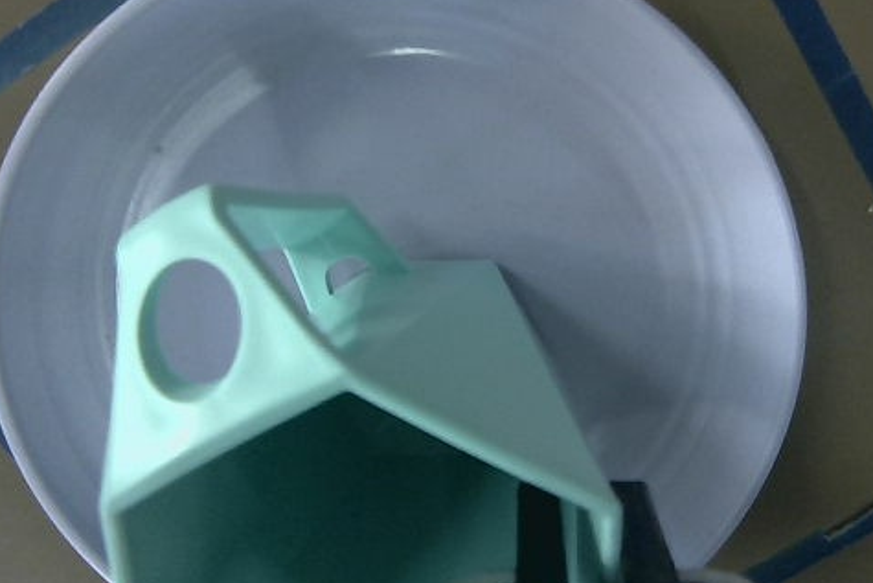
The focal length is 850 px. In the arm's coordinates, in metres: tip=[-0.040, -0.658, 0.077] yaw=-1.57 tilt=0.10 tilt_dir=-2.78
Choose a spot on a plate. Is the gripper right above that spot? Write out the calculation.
Plate: at (585, 116)
Spot straight below the gripper: (584, 535)
Error right in the picture ≈ 0.009 m
Error up in the picture ≈ 0.072 m
Picture right, in the arm's axes = (cos(yaw), sin(yaw)) = (cos(-1.57), sin(-1.57)) = (0.001, -1.000)
Picture up, in the arm's axes = (-sin(yaw), cos(yaw)) = (1.000, 0.001)
Move = error right · picture right + error up · picture up = 0.009 · (0.001, -1.000) + 0.072 · (1.000, 0.001) = (0.072, -0.009) m
Target = tip + move = (-0.040, -0.658) + (0.072, -0.009) = (0.032, -0.667) m
Length of the move = √(0.072² + (-0.009)²) = 0.073 m
Lined up (within 0.02 m)? 0.073 ≥ 0.02, so no
